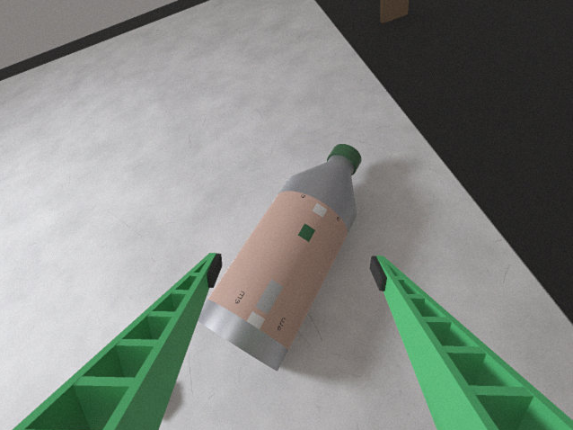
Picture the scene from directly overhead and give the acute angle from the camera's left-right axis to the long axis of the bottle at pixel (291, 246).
~60°.
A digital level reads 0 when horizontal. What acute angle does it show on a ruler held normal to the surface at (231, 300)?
~86°.
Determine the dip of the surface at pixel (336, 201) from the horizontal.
~45°.
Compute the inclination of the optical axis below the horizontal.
~52°.
